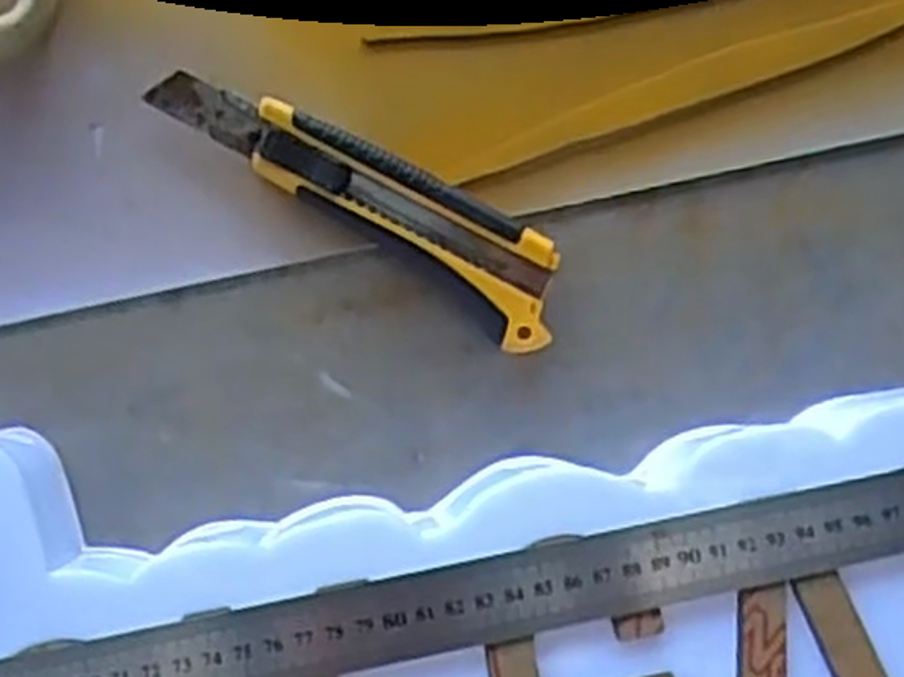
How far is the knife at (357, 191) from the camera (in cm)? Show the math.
Edges: (165, 77), (551, 342)
Physical size across the line of sight ≈ 17.7 cm
Size in pixels = √((551 − 165)² + (342 − 77)²) = 468 px
Focal length ≈ 1200 px
Depth = focal length × physical size / size in pixels = 1200 × 17.7 / 468 = 45.4 cm
